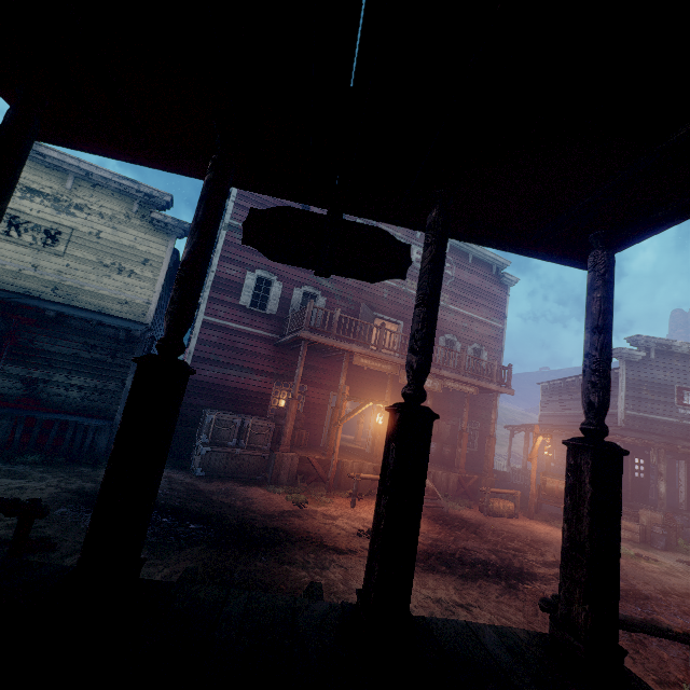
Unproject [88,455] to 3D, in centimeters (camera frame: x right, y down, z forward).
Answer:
(-693, 299, 934)

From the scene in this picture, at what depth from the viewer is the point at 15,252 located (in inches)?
415

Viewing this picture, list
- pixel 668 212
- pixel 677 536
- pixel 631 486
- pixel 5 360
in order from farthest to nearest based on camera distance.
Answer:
pixel 631 486
pixel 677 536
pixel 5 360
pixel 668 212

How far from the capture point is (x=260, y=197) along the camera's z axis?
563 inches

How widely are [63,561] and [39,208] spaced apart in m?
11.3

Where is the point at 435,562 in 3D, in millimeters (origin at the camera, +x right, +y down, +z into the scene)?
(1778, 4290, 6812)

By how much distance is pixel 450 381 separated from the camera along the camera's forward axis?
44.9 ft

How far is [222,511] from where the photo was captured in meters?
7.45

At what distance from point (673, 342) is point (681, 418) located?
12.2ft

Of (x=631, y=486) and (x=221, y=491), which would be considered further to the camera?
(x=631, y=486)

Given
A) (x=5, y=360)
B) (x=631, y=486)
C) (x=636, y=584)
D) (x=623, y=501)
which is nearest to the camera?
(x=636, y=584)

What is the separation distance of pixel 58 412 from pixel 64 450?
65.6 inches

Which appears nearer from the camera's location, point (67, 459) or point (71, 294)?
point (67, 459)

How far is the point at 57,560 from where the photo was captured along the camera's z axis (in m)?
4.47

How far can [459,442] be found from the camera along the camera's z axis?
14383 millimetres

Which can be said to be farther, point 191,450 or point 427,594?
point 191,450

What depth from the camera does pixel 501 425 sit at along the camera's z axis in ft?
182

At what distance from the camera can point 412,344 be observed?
290 centimetres

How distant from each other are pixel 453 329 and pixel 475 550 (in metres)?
12.1

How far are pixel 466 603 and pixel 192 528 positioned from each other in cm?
479

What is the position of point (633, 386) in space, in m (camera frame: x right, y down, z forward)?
(14.30, 2.06, 17.11)

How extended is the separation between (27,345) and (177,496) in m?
7.23

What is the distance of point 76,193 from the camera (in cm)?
1136
